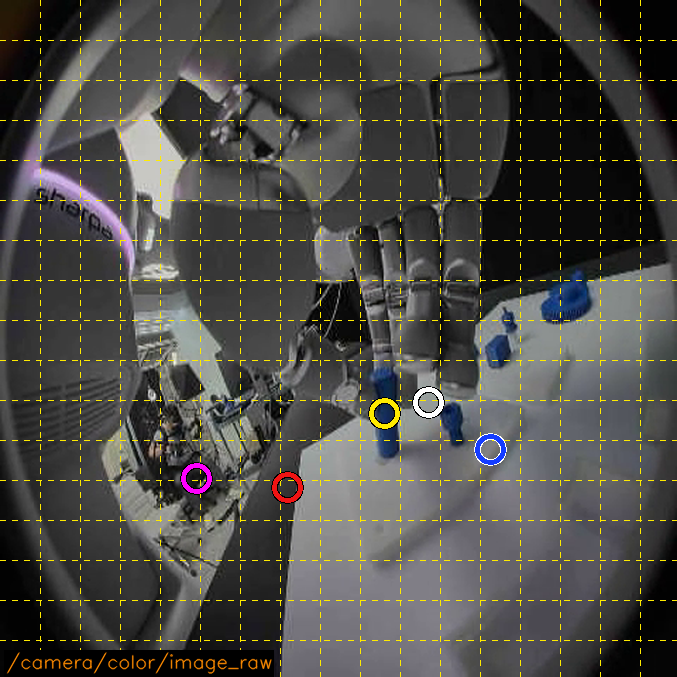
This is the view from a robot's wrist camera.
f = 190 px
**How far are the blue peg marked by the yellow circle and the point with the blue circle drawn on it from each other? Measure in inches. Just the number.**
2.7

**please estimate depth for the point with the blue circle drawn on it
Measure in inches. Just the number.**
3.1

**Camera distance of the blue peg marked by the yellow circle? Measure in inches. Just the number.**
4.7

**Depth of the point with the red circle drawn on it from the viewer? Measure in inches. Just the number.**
6.4

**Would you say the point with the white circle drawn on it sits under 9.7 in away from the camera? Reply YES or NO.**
YES

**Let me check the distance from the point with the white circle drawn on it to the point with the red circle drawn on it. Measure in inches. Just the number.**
6.0

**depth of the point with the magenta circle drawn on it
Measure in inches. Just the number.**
60.8

